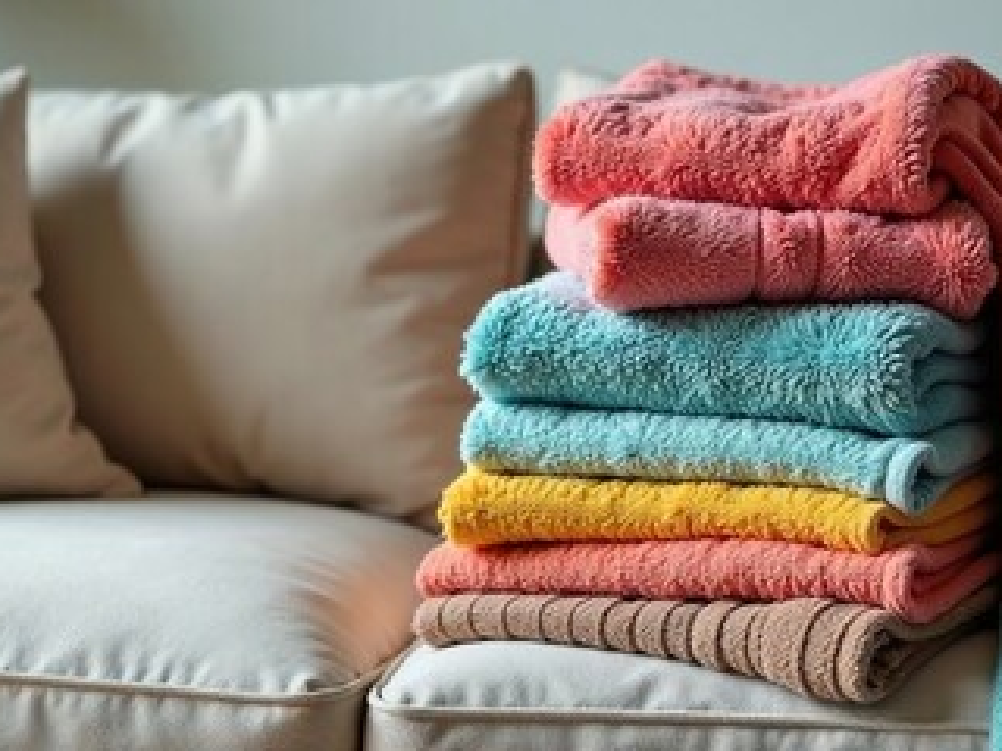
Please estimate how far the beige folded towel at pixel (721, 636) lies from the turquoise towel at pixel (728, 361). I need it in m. approximately 0.17 metres
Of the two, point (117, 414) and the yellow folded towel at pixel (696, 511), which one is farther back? point (117, 414)
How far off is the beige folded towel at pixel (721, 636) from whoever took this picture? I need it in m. approximately 2.12 metres
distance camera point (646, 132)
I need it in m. approximately 2.19 metres
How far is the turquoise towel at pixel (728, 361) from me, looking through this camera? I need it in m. approximately 2.13 metres
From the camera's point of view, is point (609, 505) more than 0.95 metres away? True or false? true
